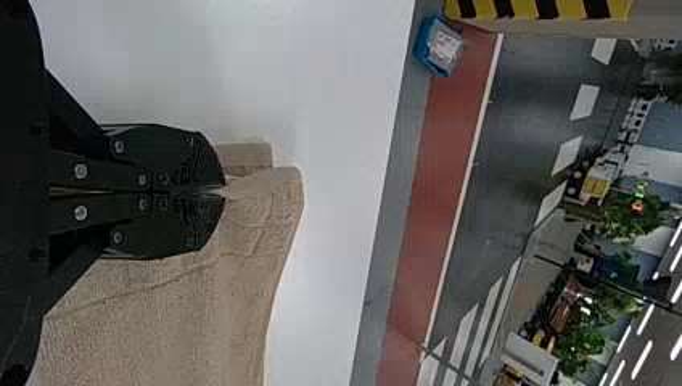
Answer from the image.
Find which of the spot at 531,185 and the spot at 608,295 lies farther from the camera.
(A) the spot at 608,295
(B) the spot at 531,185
A

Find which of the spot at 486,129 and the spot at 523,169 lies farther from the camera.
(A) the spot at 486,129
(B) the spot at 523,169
B

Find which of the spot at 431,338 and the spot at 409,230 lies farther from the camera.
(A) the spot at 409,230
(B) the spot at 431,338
B

